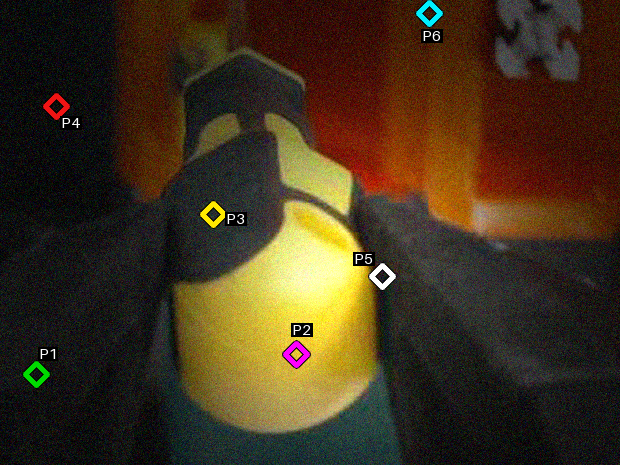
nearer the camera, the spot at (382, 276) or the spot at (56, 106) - the spot at (382, 276)
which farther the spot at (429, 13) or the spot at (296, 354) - the spot at (429, 13)
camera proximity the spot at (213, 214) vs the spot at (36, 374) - the spot at (36, 374)
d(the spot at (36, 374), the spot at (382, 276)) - 0.061 metres
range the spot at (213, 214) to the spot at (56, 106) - 0.481 metres
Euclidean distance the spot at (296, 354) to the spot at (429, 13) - 0.250 metres
